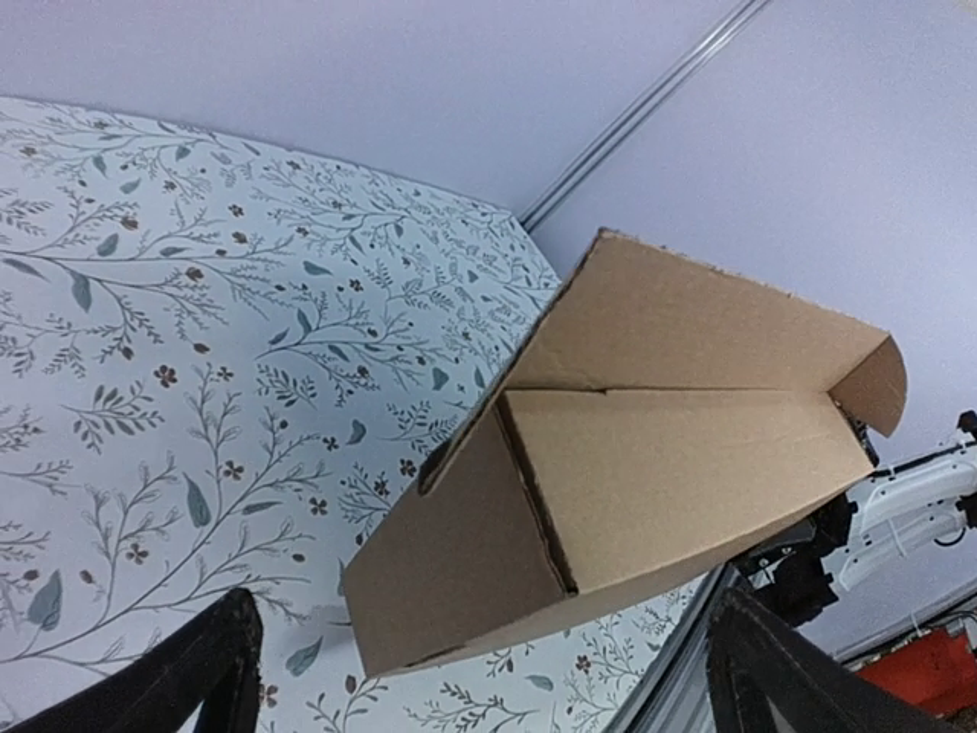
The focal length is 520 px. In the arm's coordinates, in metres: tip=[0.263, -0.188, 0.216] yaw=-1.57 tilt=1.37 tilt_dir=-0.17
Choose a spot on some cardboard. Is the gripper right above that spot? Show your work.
Cardboard: pixel (663, 426)
Where the gripper would land: (212, 709)
Error right in the picture ≈ 0.063 m
Error up in the picture ≈ 0.077 m
Picture right, in the arm's axes = (cos(yaw), sin(yaw)) = (cos(-1.57), sin(-1.57)) = (0.001, -1.000)
Picture up, in the arm's axes = (-sin(yaw), cos(yaw)) = (1.000, 0.001)
Move = error right * picture right + error up * picture up = 0.063 * (0.001, -1.000) + 0.077 * (1.000, 0.001) = (0.077, -0.063) m
Goal = tip + move = (0.263, -0.188) + (0.077, -0.063) = (0.340, -0.251) m
Distance to move = sqrt(0.077^2 + (-0.063)^2) = 0.099 m
Lined up (within 0.02 m)? 0.099 >= 0.02, so no
